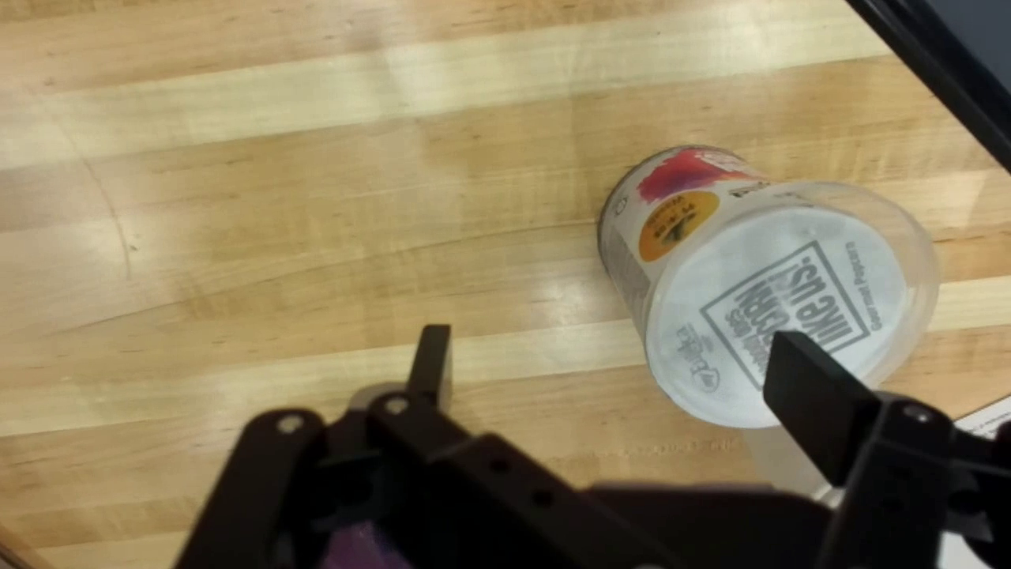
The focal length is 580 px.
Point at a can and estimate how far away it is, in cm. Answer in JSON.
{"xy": [742, 255], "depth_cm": 16.3}
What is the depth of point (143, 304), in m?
0.27
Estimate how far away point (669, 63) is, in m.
0.23
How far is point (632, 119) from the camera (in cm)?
23.8
